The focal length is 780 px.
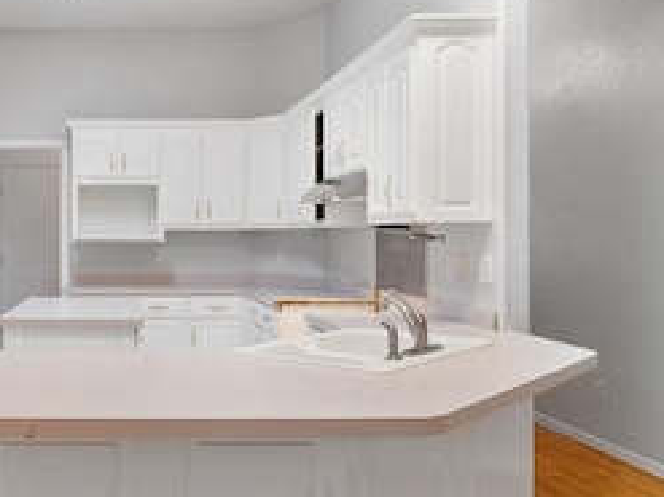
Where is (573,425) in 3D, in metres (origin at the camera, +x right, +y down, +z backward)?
(1.34, 1.04, -5.16)

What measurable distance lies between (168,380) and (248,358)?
413 mm

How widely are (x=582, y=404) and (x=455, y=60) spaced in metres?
2.58

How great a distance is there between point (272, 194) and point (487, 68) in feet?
9.31

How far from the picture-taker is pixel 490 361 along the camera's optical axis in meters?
2.51

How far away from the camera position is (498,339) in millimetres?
2975

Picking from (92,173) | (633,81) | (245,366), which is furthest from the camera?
(92,173)

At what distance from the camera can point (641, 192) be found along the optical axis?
14.9 ft

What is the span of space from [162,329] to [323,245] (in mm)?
1379

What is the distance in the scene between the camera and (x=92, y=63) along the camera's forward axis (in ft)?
19.6

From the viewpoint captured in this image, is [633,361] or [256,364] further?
[633,361]

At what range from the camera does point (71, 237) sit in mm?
5804

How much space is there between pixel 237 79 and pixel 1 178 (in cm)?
255

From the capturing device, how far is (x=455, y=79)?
329cm

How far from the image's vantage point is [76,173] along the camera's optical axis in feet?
18.5

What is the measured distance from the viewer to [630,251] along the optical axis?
465 cm

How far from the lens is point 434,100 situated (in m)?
3.28

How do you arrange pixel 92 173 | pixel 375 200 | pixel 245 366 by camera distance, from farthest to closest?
pixel 92 173 → pixel 375 200 → pixel 245 366

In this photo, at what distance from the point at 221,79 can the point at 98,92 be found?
3.31ft

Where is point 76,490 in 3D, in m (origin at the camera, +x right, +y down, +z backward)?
(-0.59, 0.56, -1.72)

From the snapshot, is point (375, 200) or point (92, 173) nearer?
point (375, 200)

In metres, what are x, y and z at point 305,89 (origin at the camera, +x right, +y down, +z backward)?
(-0.25, -1.25, -6.27)

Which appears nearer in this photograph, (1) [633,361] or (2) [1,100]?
(1) [633,361]
